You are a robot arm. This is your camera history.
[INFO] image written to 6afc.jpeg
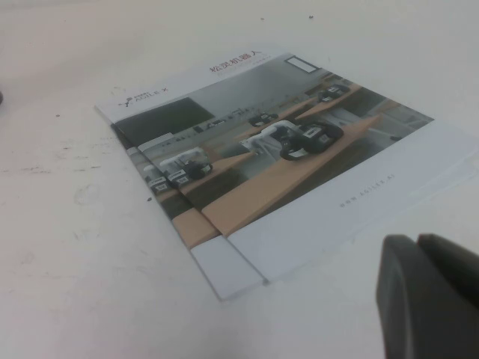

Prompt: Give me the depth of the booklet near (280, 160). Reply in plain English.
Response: The camera sees the booklet near (280, 160) at a depth of 0.372 metres.

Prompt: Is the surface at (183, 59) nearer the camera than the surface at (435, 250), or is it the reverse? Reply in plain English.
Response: Looking at the surface at (183, 59) and the surface at (435, 250), what sits nearer the lens is the surface at (435, 250).

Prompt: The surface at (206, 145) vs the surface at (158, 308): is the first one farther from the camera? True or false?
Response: True.

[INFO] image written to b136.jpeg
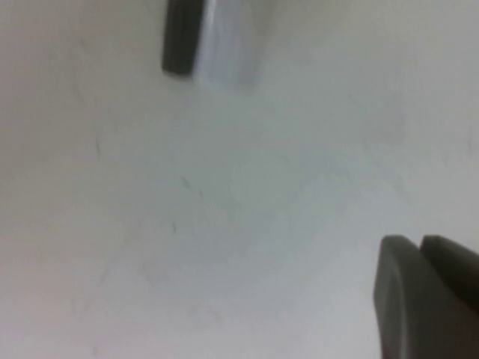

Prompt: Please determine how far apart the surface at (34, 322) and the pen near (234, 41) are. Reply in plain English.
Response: Measured in 3D, the distance from the surface at (34, 322) to the pen near (234, 41) is 0.204 metres.

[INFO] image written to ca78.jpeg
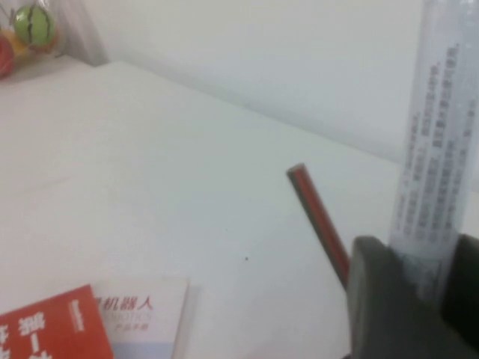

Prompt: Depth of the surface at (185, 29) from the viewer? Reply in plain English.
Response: Along the camera's viewing axis, the surface at (185, 29) is 0.716 metres out.

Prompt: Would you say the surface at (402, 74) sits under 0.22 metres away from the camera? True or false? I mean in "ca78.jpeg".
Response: False.

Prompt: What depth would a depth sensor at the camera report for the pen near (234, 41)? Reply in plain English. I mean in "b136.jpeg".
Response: The distance from the camera to the pen near (234, 41) is 0.215 metres.

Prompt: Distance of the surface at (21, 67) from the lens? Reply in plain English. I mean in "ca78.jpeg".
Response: The range from the camera to the surface at (21, 67) is 0.969 metres.

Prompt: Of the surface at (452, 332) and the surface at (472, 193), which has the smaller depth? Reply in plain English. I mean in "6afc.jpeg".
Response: Of the surface at (452, 332) and the surface at (472, 193), the one in front from the camera's view is the surface at (452, 332).

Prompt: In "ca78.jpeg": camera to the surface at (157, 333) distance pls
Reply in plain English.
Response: From the lens, the surface at (157, 333) is about 0.339 metres away.

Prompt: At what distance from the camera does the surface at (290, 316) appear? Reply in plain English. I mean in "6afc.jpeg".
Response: Seen from the camera, the surface at (290, 316) lies at a depth of 0.260 metres.

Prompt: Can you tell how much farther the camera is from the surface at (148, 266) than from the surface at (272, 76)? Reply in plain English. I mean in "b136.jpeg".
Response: From the camera, the surface at (148, 266) is more distant than the surface at (272, 76) by 0.038 metres.

